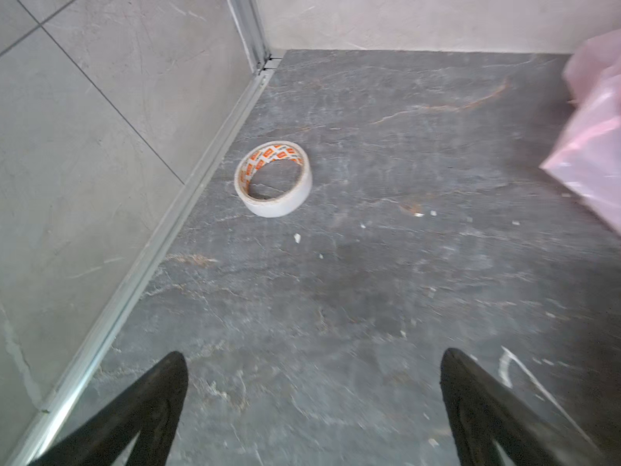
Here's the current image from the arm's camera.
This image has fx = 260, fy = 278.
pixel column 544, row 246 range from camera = 0.23 metres.
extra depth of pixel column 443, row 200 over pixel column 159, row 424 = 0.19 metres.
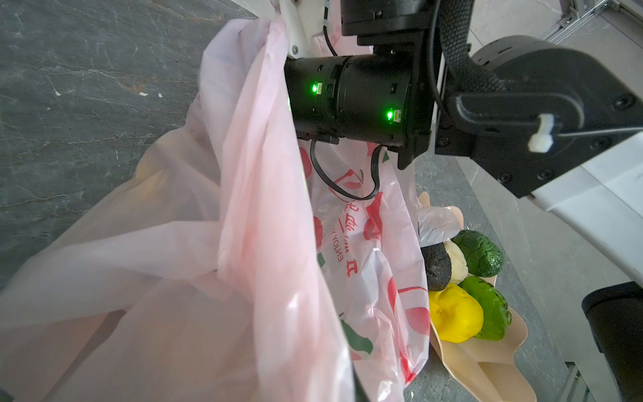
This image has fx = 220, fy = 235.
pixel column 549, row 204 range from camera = 0.12 metres.
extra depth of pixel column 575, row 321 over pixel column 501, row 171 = 0.44 metres.
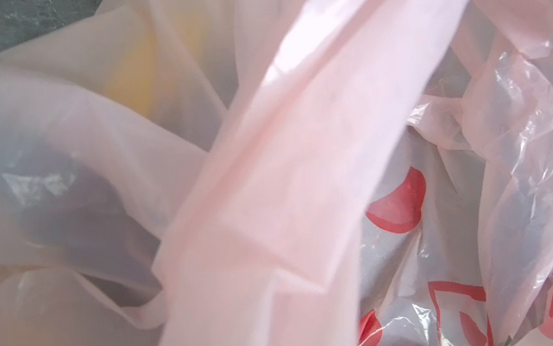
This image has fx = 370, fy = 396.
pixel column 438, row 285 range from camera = 0.22 metres.
